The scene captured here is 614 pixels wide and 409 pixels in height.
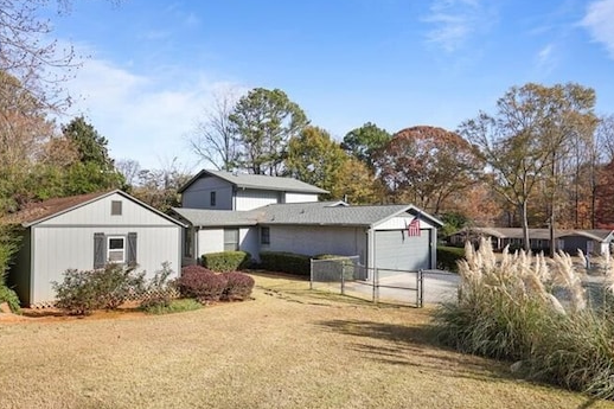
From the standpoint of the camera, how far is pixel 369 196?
3756 centimetres

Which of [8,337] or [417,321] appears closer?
[8,337]

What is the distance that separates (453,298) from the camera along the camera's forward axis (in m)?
8.33

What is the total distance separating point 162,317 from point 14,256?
600 centimetres

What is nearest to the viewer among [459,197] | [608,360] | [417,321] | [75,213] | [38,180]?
[608,360]

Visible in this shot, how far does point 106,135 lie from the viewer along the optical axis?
109 feet

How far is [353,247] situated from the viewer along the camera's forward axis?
1863 centimetres

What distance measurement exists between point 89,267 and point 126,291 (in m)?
2.31

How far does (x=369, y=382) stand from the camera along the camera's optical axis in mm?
5415

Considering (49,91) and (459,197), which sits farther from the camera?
(459,197)

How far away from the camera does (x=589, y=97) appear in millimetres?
27265

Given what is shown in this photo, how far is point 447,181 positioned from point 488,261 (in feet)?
95.6

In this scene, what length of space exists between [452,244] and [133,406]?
3460 cm

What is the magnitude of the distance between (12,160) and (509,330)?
22.0 metres

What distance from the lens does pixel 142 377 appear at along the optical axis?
5.34 m

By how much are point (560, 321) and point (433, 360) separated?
1.89 meters

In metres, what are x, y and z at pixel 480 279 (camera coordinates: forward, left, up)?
(7.61, -3.18, -1.38)

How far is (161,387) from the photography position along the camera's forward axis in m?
5.01

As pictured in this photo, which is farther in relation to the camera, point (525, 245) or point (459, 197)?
point (459, 197)

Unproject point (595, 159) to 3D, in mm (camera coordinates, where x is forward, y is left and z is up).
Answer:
(39810, -27037, 4171)

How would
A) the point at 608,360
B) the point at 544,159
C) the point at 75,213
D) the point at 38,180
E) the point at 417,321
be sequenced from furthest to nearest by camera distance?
1. the point at 544,159
2. the point at 38,180
3. the point at 75,213
4. the point at 417,321
5. the point at 608,360

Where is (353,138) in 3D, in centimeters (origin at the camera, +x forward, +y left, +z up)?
(4454, -499, 714)

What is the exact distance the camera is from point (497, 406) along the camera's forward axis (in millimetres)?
4755
